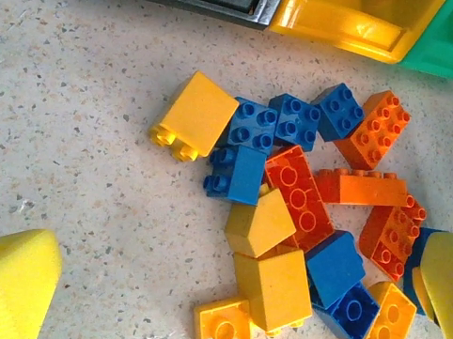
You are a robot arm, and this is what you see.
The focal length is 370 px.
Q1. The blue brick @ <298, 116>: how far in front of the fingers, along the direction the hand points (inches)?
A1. 6

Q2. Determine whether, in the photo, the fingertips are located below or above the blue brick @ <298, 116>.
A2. Below

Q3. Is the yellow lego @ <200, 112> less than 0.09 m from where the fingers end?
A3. No

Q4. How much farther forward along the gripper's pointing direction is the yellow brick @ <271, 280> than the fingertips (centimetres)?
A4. 7

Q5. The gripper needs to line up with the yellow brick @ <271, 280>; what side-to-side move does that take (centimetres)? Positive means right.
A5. +2

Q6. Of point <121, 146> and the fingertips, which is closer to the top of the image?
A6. Point <121, 146>

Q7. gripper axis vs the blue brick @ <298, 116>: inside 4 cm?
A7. No

